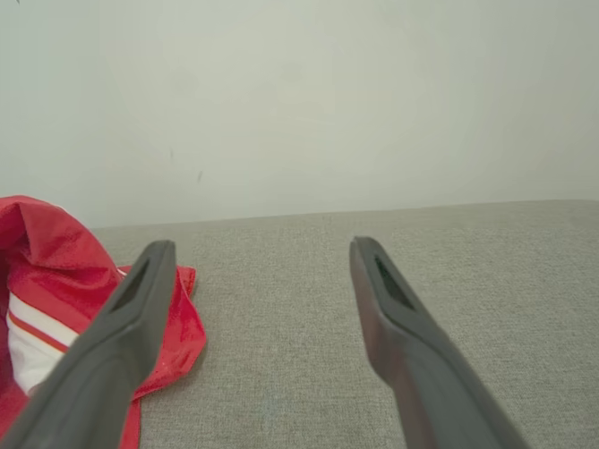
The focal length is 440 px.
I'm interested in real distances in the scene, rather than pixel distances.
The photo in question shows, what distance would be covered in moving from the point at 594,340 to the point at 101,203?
0.601 metres

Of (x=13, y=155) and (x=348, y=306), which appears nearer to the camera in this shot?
(x=348, y=306)

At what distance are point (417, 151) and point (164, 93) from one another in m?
0.344

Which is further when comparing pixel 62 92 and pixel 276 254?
pixel 62 92

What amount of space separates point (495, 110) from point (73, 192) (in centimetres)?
59.0

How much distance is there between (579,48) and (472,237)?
1.088ft

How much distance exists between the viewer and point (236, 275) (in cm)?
35.3

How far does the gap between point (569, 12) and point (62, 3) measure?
2.006 ft

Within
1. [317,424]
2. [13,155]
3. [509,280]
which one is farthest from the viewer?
[13,155]

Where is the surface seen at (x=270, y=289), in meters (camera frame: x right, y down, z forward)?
(-0.022, 0.049, 0.331)

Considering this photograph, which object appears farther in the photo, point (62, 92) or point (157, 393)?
point (62, 92)

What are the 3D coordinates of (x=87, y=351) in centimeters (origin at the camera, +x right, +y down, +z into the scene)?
(-3.8, 2.2, 7.5)

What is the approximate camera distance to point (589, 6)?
1.751 feet

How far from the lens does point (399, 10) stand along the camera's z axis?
536 millimetres

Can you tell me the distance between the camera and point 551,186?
62.0cm

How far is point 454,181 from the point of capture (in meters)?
0.618

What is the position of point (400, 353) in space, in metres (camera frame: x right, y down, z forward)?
(0.018, 0.024, 0.081)

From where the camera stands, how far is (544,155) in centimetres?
60.4

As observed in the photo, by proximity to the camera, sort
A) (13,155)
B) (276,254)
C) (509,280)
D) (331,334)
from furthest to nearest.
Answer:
(13,155) > (276,254) > (509,280) > (331,334)

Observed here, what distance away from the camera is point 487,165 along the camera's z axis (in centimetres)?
60.9

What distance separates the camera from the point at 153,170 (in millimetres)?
611

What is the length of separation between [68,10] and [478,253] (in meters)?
0.544

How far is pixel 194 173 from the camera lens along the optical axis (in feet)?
2.014
